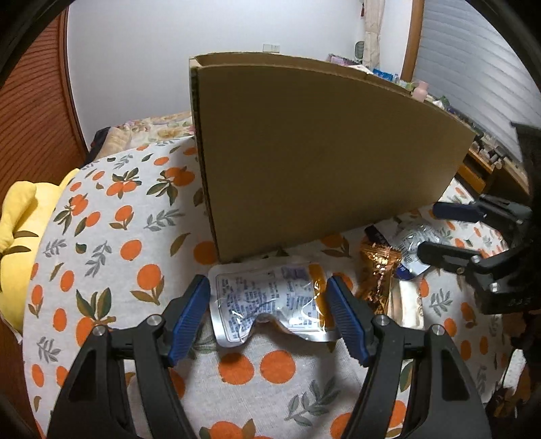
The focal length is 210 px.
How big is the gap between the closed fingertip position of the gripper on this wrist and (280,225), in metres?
0.035

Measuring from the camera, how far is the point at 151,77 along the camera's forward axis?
1252 mm

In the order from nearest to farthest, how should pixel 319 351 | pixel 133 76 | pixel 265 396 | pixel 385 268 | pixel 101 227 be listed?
pixel 265 396 < pixel 319 351 < pixel 385 268 < pixel 101 227 < pixel 133 76

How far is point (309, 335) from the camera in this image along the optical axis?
0.335ft

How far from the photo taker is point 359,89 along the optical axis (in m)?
0.072

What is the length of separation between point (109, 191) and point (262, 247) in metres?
0.193

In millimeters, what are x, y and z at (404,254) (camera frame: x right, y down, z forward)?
(114, 26, 146)

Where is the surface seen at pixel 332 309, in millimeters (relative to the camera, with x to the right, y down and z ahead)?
(35, 47, 103)

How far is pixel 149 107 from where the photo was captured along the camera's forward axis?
57.49 inches

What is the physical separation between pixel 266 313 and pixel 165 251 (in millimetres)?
92

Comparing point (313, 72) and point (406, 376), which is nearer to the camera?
point (313, 72)

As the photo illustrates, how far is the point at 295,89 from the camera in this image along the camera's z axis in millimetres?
67

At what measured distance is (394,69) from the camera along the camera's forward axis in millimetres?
1277

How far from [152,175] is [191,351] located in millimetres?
192

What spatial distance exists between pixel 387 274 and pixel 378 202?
62mm

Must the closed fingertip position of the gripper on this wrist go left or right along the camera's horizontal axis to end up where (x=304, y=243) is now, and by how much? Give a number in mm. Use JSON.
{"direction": "right", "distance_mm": 29}

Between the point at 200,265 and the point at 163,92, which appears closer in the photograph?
the point at 200,265

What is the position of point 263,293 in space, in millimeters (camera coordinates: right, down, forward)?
(-3, 40, 114)

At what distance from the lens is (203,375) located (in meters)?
0.091

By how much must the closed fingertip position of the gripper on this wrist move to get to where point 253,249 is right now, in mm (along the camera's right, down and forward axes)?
(-10, -18, 12)

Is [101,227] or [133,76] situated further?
[133,76]

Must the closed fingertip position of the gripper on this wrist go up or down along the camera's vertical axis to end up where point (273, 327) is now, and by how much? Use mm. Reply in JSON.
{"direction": "down", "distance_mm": 29}

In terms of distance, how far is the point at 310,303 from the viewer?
0.117 m

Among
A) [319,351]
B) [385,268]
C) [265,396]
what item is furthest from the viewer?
[385,268]

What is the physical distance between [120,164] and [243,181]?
24.0 centimetres

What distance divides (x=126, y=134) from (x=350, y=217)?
41.82 inches

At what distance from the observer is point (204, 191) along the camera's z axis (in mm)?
93
